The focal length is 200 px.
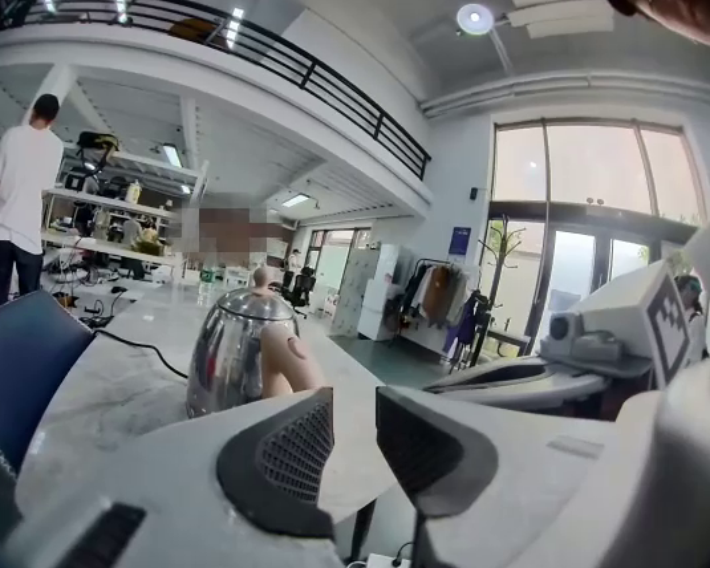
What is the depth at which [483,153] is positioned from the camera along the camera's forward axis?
9.141 ft

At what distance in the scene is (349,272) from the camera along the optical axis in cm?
403.8

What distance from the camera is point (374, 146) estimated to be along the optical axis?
2460mm

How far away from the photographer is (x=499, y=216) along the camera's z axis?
107.79 inches

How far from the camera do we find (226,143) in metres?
2.566

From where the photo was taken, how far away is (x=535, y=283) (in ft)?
7.547

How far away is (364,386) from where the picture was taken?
1.495 feet

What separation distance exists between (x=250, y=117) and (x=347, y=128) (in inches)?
44.81

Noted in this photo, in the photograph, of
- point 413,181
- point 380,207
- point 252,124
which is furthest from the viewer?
point 380,207

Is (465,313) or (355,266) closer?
(465,313)

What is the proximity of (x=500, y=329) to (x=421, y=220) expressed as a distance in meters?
2.304

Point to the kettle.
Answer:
(236,349)

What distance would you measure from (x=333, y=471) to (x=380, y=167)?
312.1 centimetres

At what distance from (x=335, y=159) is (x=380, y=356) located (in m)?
2.767

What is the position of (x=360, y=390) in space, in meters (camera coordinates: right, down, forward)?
(0.012, 0.249, 0.432)

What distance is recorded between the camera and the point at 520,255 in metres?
2.487

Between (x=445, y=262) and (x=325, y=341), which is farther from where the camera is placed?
(x=445, y=262)

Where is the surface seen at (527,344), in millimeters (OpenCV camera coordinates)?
(2309, 793, 2125)
